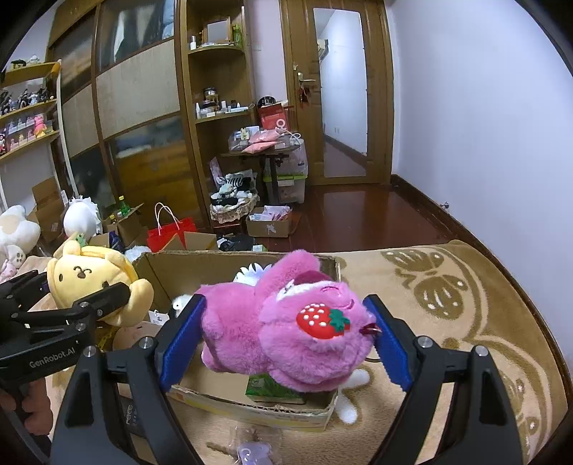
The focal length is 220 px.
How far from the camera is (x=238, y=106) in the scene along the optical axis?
1.20 meters

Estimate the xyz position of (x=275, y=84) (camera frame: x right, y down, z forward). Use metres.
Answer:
(-0.081, -1.177, 1.410)

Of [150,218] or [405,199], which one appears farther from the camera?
[405,199]

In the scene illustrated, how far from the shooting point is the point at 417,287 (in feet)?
0.93

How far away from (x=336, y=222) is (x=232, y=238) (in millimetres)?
672

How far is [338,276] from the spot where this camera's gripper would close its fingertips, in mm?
71

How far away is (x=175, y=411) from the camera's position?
0.17 metres

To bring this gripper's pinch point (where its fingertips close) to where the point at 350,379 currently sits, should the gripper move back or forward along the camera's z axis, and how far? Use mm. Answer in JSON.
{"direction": "forward", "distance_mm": 64}

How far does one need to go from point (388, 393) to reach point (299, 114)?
1.80 meters

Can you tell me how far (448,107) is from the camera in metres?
0.92

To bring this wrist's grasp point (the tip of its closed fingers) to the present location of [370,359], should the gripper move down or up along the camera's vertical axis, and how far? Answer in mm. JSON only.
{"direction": "down", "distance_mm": 99}

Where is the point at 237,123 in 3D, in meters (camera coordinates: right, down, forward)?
(-0.304, -0.722, 1.252)

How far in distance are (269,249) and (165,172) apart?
851 millimetres

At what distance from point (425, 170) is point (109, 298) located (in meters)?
1.80

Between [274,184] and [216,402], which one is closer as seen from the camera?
[216,402]

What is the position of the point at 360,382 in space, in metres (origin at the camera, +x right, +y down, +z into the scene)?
(0.079, 0.153, 0.187)

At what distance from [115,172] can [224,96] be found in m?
0.92

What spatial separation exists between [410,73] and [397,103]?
34.0cm

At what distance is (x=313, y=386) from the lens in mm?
84

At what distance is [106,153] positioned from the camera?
1040 mm

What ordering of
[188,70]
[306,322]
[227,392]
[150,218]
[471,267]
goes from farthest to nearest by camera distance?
[150,218], [188,70], [471,267], [227,392], [306,322]

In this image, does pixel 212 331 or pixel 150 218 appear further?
pixel 150 218

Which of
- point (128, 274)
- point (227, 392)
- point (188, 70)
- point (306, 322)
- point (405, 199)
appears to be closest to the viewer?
point (306, 322)

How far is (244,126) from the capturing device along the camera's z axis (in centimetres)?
127.9

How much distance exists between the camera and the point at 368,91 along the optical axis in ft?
4.74

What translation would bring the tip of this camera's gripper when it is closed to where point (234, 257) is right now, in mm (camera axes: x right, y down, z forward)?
(-54, -16, 95)

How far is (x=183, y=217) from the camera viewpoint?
1.39 metres
